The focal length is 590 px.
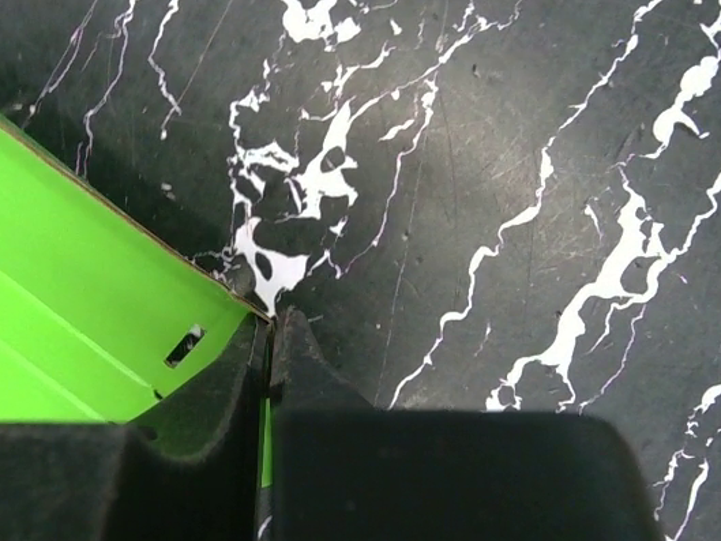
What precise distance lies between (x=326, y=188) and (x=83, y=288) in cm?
8.4

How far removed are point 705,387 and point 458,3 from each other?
15.0 centimetres

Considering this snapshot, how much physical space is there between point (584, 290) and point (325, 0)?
0.416ft

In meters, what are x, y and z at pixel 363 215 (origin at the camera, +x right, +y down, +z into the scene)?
(0.000, -0.018, 0.198)

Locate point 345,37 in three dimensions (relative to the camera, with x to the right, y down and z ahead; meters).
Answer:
(-0.005, -0.075, 0.188)

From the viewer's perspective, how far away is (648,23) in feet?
0.615

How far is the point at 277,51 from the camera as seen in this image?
18.9 cm

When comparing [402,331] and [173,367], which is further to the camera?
[402,331]

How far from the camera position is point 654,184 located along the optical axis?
0.196 metres

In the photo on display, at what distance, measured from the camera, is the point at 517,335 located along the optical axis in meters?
0.205

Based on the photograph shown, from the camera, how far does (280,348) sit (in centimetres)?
11.3

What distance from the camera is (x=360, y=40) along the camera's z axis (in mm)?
188

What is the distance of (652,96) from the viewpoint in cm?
19.1

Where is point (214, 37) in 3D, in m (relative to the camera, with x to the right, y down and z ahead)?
(-0.048, -0.077, 0.188)

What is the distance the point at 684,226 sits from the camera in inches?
7.81

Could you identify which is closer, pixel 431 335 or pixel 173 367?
pixel 173 367

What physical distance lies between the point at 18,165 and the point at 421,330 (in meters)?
0.135

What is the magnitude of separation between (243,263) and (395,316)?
0.182 feet

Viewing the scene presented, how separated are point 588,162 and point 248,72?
0.372 feet

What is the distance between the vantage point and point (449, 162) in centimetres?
19.5
